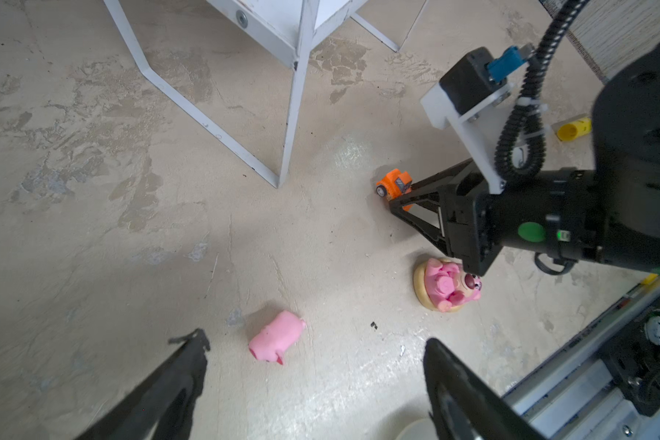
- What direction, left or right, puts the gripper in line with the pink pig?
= left
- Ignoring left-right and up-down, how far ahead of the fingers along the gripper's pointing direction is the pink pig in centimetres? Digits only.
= 7.8
